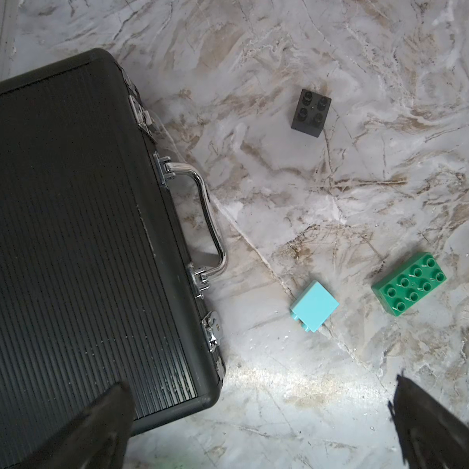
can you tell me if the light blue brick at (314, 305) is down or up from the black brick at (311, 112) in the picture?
down
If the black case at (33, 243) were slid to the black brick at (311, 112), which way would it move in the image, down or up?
up
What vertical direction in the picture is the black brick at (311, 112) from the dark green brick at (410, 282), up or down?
up
